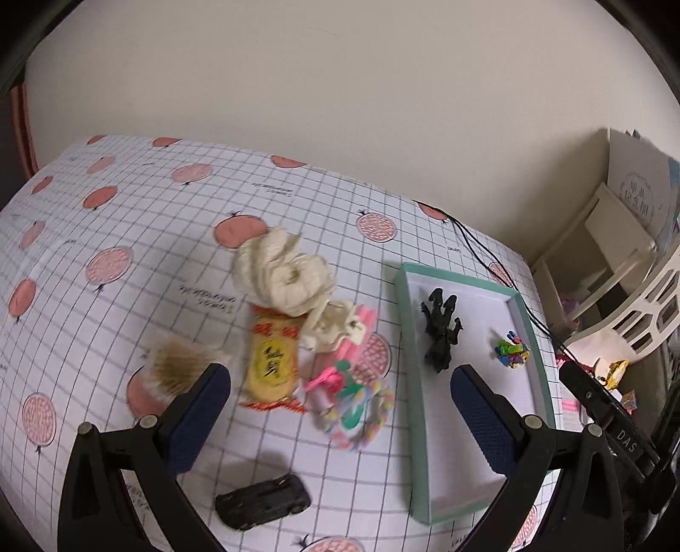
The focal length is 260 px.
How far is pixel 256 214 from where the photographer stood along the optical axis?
0.336 metres

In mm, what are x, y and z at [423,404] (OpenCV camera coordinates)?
(77, 103, 213)

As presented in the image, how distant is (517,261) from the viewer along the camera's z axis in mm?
475

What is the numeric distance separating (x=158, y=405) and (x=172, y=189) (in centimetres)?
31.6

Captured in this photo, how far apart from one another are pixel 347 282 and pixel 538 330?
36.7 cm

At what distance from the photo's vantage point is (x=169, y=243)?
0.887 ft

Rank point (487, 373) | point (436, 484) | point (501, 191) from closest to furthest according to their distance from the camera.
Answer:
point (436, 484)
point (487, 373)
point (501, 191)

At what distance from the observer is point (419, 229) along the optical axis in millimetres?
417

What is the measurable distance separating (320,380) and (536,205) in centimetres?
58.7

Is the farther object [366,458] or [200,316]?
[200,316]

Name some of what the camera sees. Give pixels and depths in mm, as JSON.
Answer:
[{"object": "checked cloth", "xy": [127, 221], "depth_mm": 268}]

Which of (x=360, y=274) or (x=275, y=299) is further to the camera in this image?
(x=360, y=274)

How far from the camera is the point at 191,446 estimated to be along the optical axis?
0.066m

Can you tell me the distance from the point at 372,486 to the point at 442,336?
6.74 inches

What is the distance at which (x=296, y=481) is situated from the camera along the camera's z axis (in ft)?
0.515

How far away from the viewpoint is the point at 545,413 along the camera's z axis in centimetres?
25.2

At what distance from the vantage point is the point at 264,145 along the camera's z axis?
17.67 inches

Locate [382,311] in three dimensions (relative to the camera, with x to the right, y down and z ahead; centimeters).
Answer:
(5.1, 2.3, 29.9)
